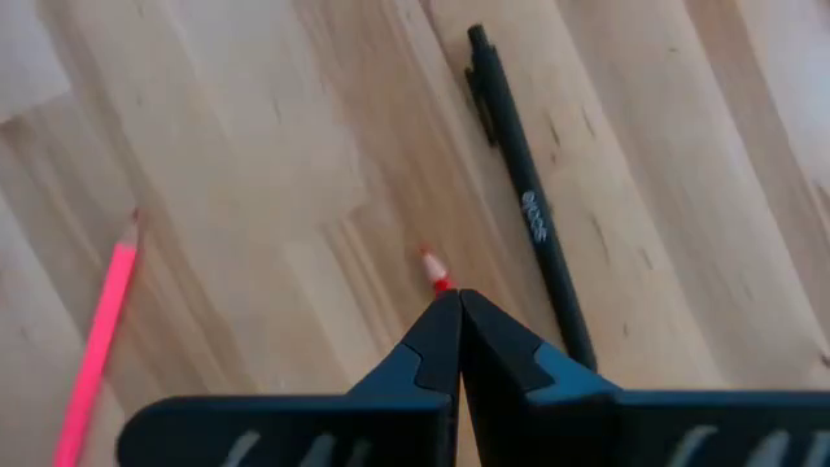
Prompt: Ranking the objects by how close they appear to the image's bottom edge, closest first, does the black pen at [527, 206] rank above the pink pencil at [100, 340]?
Response: no

Prompt: Which direction, right or left, do you sweep the pink pencil at [100, 340] to get it closer to the gripper, as the camera sees it?
Response: right

Prompt: Suppose the black pen at [527, 206] gets towed away from the pink pencil at [100, 340]. Which side of the black pen at [527, 206] is at the back, left or right?
Response: left

